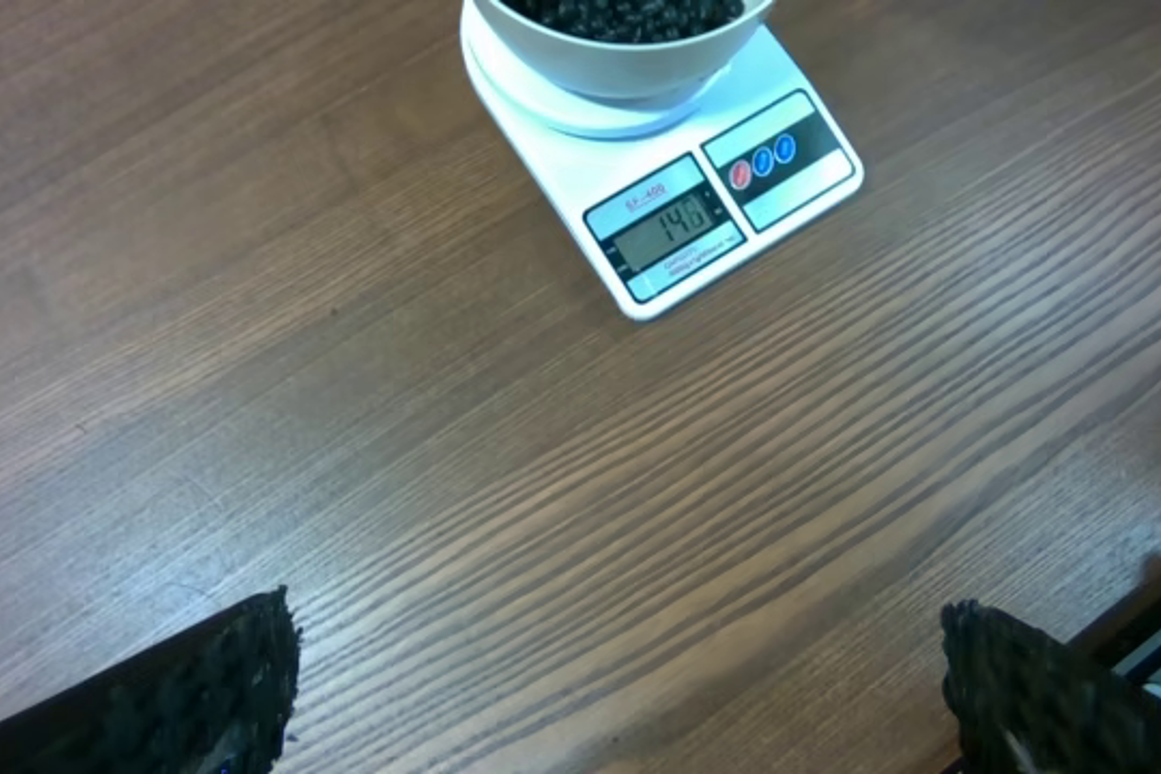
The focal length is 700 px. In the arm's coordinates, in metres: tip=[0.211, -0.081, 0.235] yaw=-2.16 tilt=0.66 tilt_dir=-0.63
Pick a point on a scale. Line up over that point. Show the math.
Scale: at (684, 175)
Spot straight below the gripper: (616, 561)
Error right in the picture ≈ 0.032 m
Error up in the picture ≈ 0.191 m
Picture right, in the arm's axes = (cos(yaw), sin(yaw)) = (cos(-2.16), sin(-2.16)) = (-0.556, -0.831)
Picture up, in the arm's axes = (-sin(yaw), cos(yaw)) = (0.831, -0.556)
Move = error right × picture right + error up × picture up = 0.032 × (-0.556, -0.831) + 0.191 × (0.831, -0.556) = (0.141, -0.133) m
Target = tip + move = (0.211, -0.081) + (0.141, -0.133) = (0.352, -0.214) m
Length of the move = √(0.141² + (-0.133)²) = 0.194 m
Lined up to begin with (within 0.02 m)? 0.194 ≥ 0.02, so no
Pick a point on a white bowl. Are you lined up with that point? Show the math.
White bowl: at (618, 72)
Spot straight below the gripper: (616, 561)
Error right in the picture ≈ -0.003 m
Error up in the picture ≈ 0.204 m
Picture right, in the arm's axes = (cos(yaw), sin(yaw)) = (cos(-2.16), sin(-2.16)) = (-0.556, -0.831)
Picture up, in the arm's axes = (-sin(yaw), cos(yaw)) = (0.831, -0.556)
Move = error right × picture right + error up × picture up = -0.003 × (-0.556, -0.831) + 0.204 × (0.831, -0.556) = (0.171, -0.111) m
Target = tip + move = (0.211, -0.081) + (0.171, -0.111) = (0.382, -0.192) m
Length of the move = √(0.171² + (-0.111)²) = 0.204 m
Lined up (within 0.02 m)? 0.204 ≥ 0.02, so no
